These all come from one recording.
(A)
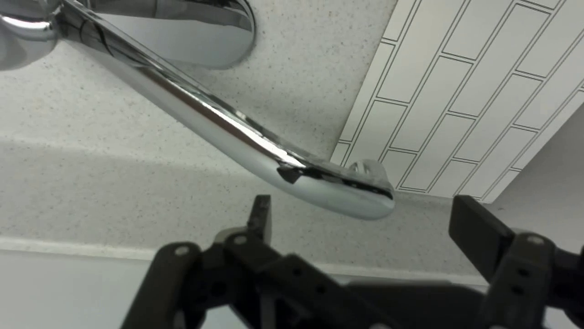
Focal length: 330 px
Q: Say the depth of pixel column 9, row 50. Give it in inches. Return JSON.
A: {"answer_in": 6}
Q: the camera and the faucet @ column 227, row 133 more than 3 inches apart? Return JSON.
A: {"answer": true}
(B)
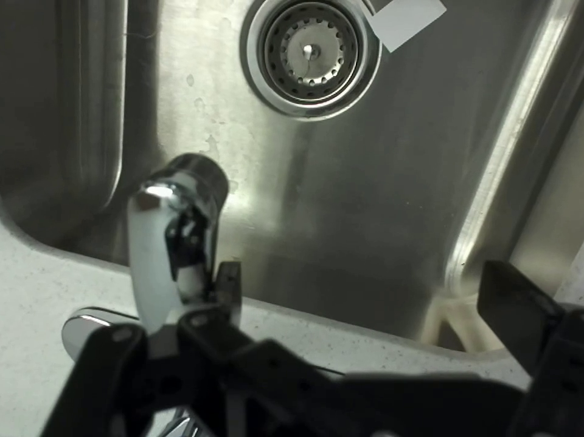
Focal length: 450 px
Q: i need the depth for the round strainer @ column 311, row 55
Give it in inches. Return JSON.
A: {"answer_in": 16}
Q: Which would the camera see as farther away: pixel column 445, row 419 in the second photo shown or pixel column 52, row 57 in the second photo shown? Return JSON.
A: {"answer": "pixel column 52, row 57 in the second photo shown"}
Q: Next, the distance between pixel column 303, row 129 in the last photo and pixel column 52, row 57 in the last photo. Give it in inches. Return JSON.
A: {"answer_in": 9}
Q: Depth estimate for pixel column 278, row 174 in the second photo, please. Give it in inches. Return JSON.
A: {"answer_in": 17}
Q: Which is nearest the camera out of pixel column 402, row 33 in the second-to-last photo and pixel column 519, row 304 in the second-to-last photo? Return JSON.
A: {"answer": "pixel column 519, row 304 in the second-to-last photo"}
